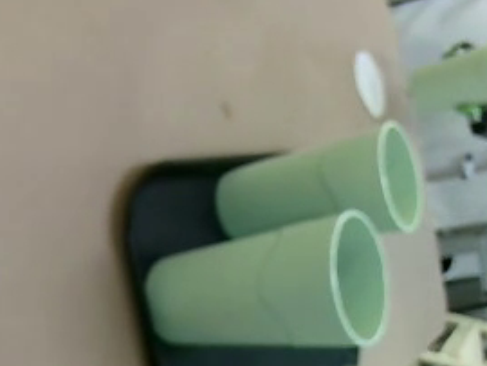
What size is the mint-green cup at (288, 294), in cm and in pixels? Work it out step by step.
Actual size ≈ 16.8 cm
Edges: (155, 328), (384, 271)
Apparent size = √((384 − 155)² + (328 − 271)²) = 236 px
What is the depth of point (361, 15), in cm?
93.0
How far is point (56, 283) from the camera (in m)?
0.41
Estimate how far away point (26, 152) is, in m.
0.40
